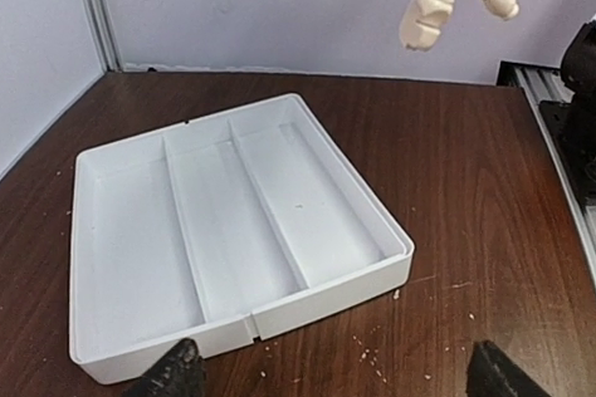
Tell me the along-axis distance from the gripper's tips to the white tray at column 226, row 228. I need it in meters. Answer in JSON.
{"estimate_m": 0.26}
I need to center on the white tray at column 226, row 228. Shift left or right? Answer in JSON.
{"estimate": "left"}
